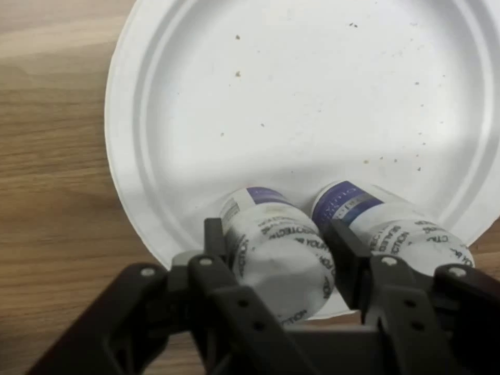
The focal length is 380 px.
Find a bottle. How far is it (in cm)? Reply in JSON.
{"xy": [392, 225], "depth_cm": 15.7}
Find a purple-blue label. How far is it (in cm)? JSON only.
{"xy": [346, 196], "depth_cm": 19.5}
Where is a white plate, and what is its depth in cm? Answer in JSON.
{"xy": [288, 95], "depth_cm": 21.0}
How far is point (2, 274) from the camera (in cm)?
24.1
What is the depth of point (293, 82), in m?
0.208
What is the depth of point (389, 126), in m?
0.214
